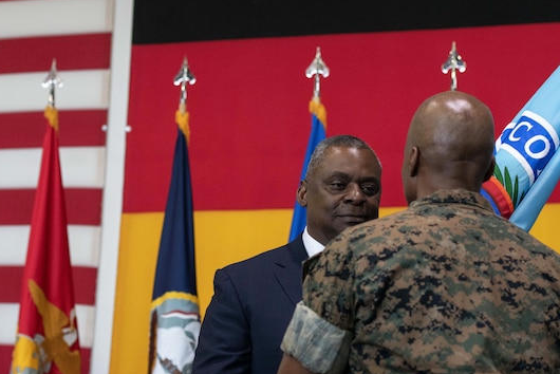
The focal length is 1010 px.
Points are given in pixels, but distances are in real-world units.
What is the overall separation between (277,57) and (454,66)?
1.32 m

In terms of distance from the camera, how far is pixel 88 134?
4115 mm

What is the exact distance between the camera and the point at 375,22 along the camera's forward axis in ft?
13.0

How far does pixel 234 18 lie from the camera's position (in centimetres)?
411

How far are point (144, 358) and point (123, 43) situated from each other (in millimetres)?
1305

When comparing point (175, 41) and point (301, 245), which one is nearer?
point (301, 245)

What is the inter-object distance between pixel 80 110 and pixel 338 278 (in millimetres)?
2928

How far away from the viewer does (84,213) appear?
405 cm

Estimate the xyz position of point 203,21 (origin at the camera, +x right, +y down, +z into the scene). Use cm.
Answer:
(-31, -68, 414)

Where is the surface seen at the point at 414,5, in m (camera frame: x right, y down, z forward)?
(0.53, -0.71, 3.96)

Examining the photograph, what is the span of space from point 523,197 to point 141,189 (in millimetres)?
2053

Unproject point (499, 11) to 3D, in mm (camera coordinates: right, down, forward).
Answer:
(837, -671, 3866)

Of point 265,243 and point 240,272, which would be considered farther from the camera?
point 265,243

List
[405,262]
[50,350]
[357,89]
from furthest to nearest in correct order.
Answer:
[357,89] → [50,350] → [405,262]

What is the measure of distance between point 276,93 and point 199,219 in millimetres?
582

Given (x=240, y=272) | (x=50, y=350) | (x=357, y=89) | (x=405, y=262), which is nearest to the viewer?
(x=405, y=262)

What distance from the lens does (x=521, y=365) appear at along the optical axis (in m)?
1.37

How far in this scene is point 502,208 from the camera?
7.17ft

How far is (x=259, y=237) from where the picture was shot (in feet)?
12.7

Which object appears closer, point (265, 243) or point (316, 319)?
point (316, 319)

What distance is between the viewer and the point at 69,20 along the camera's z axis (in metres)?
4.29

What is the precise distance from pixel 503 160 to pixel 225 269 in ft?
2.27

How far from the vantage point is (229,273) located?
2.07 m
